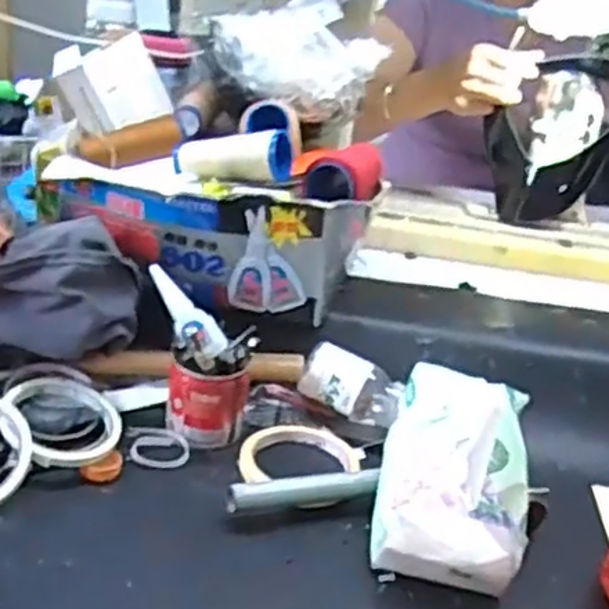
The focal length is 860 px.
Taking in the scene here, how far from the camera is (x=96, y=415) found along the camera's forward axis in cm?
69.1

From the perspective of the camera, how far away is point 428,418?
61.6 cm

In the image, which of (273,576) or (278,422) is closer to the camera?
(273,576)

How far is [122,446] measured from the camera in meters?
0.667

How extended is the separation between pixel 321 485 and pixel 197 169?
29.3 cm

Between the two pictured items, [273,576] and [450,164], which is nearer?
[273,576]

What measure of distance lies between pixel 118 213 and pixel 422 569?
0.382m

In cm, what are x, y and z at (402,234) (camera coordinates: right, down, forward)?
(10.6, -7.6, 95.0)

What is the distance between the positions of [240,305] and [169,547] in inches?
9.45

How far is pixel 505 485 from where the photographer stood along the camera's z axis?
57.6 centimetres

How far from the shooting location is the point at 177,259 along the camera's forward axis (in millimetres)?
735

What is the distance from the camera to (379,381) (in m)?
0.721

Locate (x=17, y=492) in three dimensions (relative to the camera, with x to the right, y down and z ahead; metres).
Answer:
(-0.205, 0.134, 0.601)

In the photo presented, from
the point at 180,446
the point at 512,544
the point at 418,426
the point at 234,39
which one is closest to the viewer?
the point at 512,544

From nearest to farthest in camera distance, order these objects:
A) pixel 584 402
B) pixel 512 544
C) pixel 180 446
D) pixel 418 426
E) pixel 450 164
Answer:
pixel 512 544 → pixel 418 426 → pixel 180 446 → pixel 584 402 → pixel 450 164

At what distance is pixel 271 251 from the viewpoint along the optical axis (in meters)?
0.725

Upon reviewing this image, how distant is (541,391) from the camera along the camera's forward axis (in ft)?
2.512

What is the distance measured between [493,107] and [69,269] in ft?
1.918

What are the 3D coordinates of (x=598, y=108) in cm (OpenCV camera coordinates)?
(33.8, -22.5, 101.7)

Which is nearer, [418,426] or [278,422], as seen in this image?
[418,426]

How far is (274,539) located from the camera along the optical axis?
607 mm

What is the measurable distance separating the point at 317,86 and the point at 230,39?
96 mm

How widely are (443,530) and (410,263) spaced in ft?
1.434
